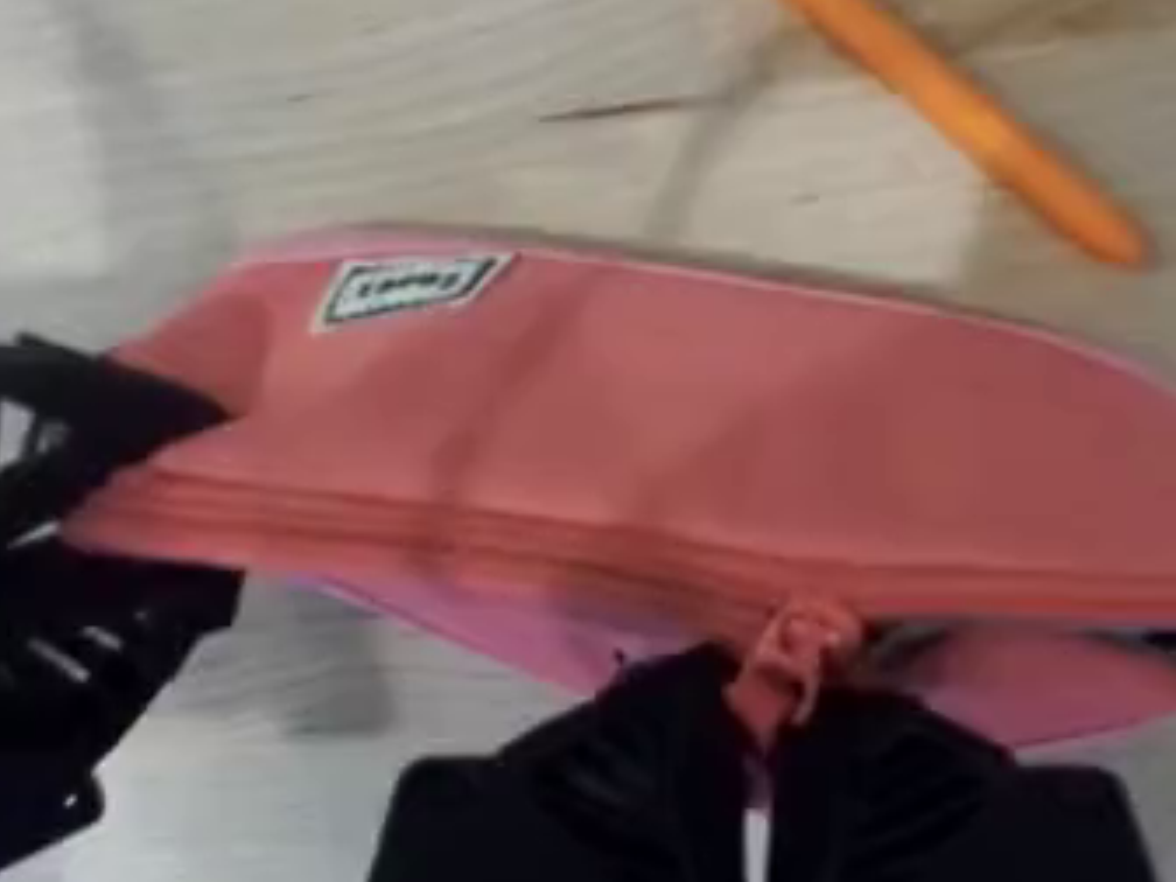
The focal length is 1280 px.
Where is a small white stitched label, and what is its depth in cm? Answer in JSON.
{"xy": [379, 285], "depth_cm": 24.4}
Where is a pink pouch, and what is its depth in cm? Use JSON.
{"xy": [575, 449], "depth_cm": 21.5}
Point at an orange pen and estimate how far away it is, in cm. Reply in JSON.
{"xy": [1090, 229], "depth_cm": 25.2}
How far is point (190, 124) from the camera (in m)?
0.282
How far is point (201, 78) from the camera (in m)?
0.278
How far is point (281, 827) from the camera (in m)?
0.329
